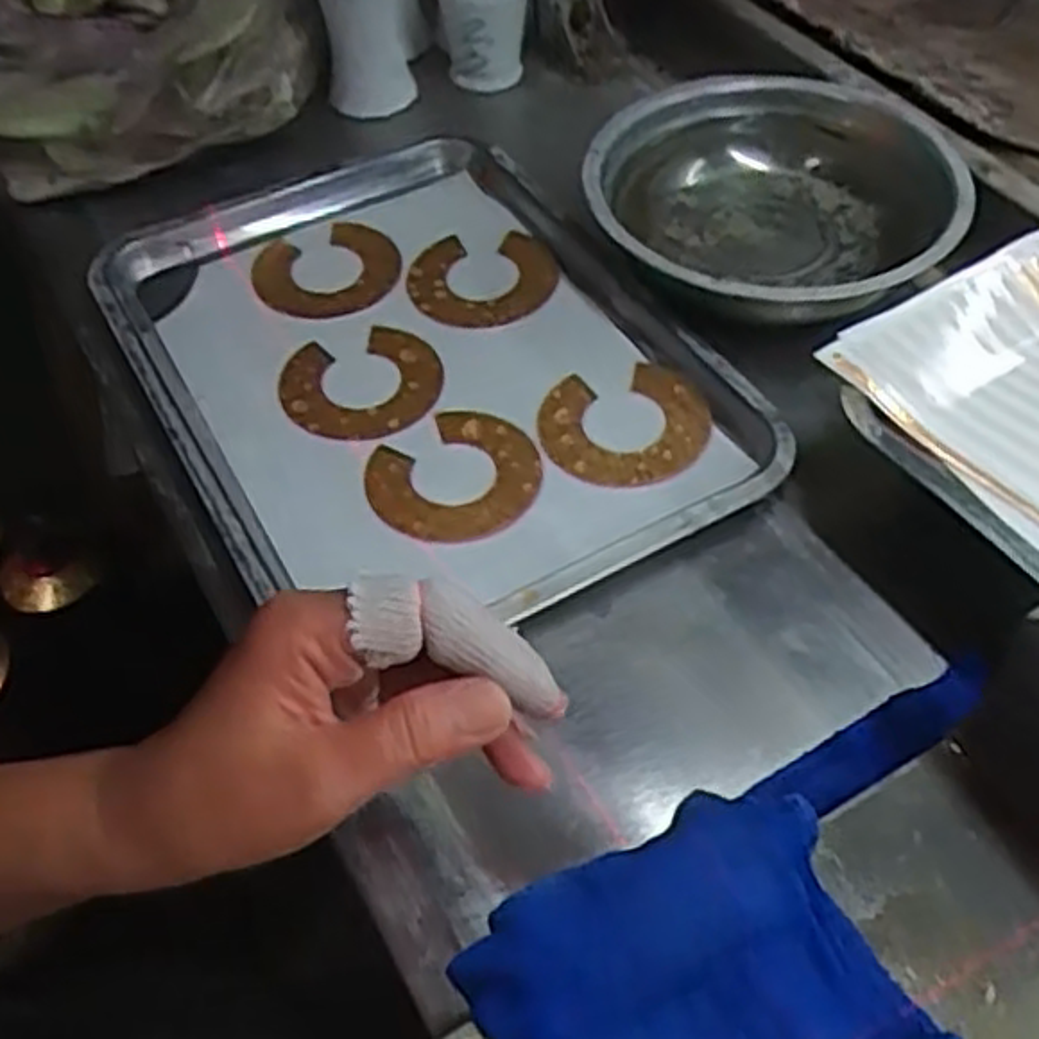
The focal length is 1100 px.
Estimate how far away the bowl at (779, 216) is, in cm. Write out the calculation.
Endpoints: (585, 199), (977, 199)
Real span ≈ 22.1 cm
Span in the image = 977 − 585 = 392 px
Distance from the camera = focal length × real span / span in the image = 1100 × 22.1 / 392 = 62.0 cm
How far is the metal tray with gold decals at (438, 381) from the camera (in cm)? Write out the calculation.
Endpoints: (250, 598), (724, 359)
Real span ≈ 28.2 cm
Span in the image = √((724 − 250)² + (598 − 359)²) = 531 px
Distance from the camera = focal length × real span / span in the image = 1100 × 28.2 / 531 = 58.4 cm
